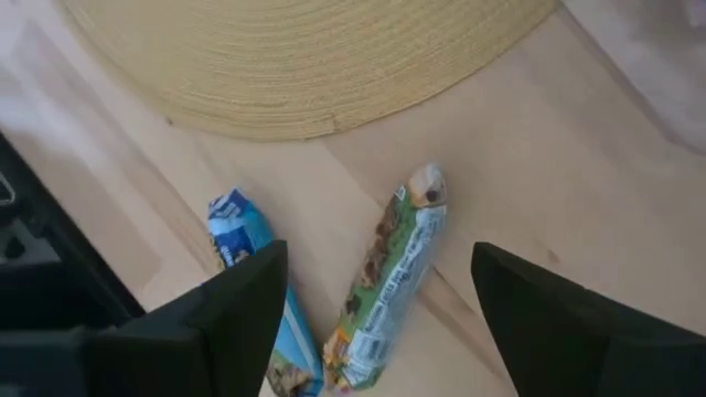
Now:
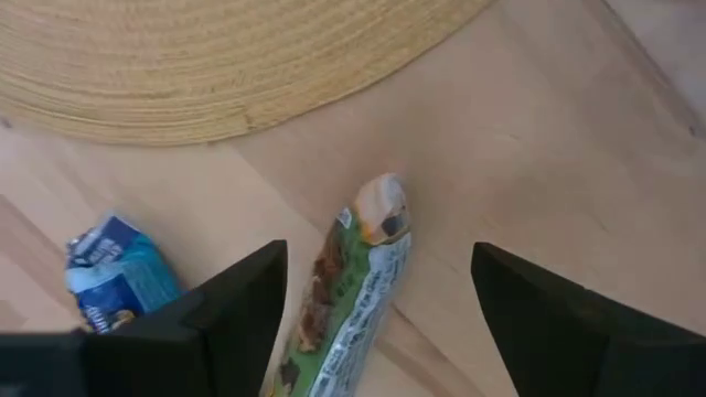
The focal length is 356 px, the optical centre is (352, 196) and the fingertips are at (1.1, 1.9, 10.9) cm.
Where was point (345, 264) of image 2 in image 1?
[399, 224]
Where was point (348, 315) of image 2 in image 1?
[399, 260]
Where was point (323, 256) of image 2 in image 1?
[384, 221]
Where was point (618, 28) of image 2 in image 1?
[610, 65]
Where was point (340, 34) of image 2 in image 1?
[403, 65]
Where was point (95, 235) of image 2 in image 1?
[225, 199]
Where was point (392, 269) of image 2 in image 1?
[431, 227]
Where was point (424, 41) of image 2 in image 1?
[464, 71]
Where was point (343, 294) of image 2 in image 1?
[396, 245]
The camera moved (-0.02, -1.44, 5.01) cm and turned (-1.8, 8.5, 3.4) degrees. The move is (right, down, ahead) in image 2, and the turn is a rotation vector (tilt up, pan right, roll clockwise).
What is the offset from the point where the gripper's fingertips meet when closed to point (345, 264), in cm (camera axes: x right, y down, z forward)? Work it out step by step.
In image 1: (399, 224)
Lens distortion: small
With the camera's turn undone = (399, 224) rotated by (1.8, -8.5, -3.4) degrees = (347, 211)
Disparity in y = 211 - 264 = -53 px
Pixels from centre = 211 - 196 = 15 px
Depth = (focal length × move down - pixels from centre × move ahead) / disparity = (356 × (-1.44) - 15 × 5.01) / (-53) = (-512.64 - 75.15) / (-53) = -587.79 / (-53) = 11.1 cm
Right of the camera = (x - centre x) × depth / focal length = (345 - 352) × 11.1 / 356 = -0.2 cm
Down from the camera = (y - centre y) × depth / focal length = (264 - 196) × 11.1 / 356 = 2.1 cm
Offset = (right, down, depth) - fingertips = (-0.2, 2.1, 11.1) - (1.1, 1.9, 10.9) = (-1.3, 0.2, 0.2) cm
Between the fingers? yes
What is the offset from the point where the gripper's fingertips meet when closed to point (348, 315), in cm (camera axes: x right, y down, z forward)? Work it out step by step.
In image 1: (399, 260)
Lens distortion: small
With the camera's turn undone = (399, 260) rotated by (1.8, -8.5, -3.4) degrees = (349, 247)
Disparity in y = 247 - 315 = -68 px
Pixels from centre = 247 - 196 = 51 px
Depth = (focal length × move down - pixels from centre × move ahead) / disparity = (356 × (-1.44) - 51 × 5.01) / (-68) = (-512.64 - 255.51) / (-68) = -768.15 / (-68) = 11.3 cm
Right of the camera = (x - centre x) × depth / focal length = (348 - 352) × 11.3 / 356 = -0.1 cm
Down from the camera = (y - centre y) × depth / focal length = (315 - 196) × 11.3 / 356 = 3.8 cm
Offset = (right, down, depth) - fingertips = (-0.1, 3.8, 11.3) - (1.1, 1.9, 10.9) = (-1.2, 1.9, 0.4) cm
Between the fingers? no
